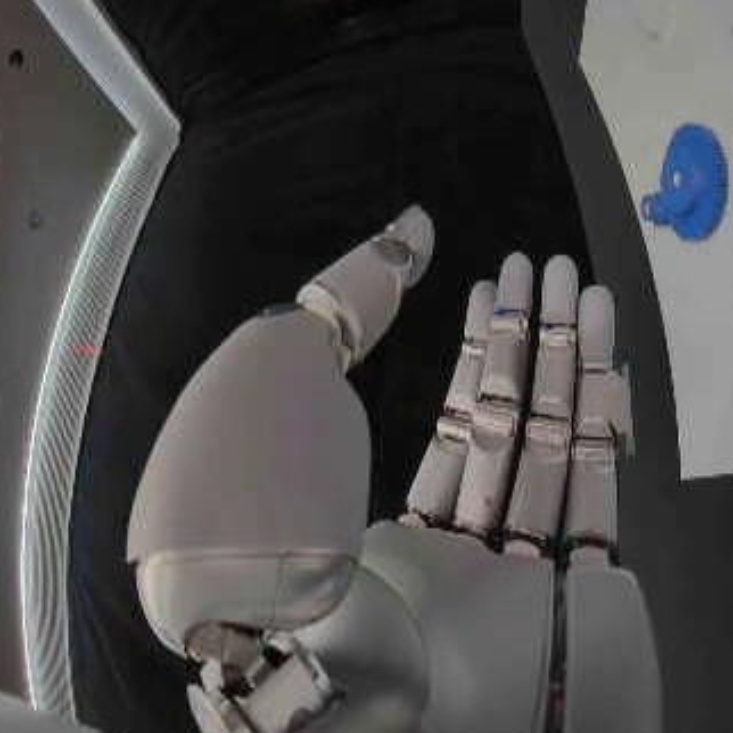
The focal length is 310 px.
So how far away from us is the spot at pixel [547, 180] in this picture?
a: 31.3 centimetres
b: 65.0 centimetres
c: 135.0 centimetres
d: 280.3 centimetres
Answer:
b
need distance the spot at pixel [171, 215] to the spot at pixel [215, 340]
a: 11.7 centimetres
b: 39.9 centimetres
c: 21.6 centimetres
d: 73.5 centimetres
Answer:
d
Find the depth of the spot at pixel [215, 340].
a: 58.4 centimetres
b: 96.1 centimetres
Answer:
b
I wonder if the spot at pixel [497, 124] is further away from the camera than the spot at pixel [171, 215].
a: No
b: Yes
Answer:
a
How much farther away does the spot at pixel [426, 110] sit than the spot at pixel [649, 331]?
a: 63.2 centimetres
b: 100.7 centimetres
Answer:
a
So is the spot at pixel [449, 144] further from the camera than 200 centimetres, would you say?
a: No
b: Yes
Answer:
a
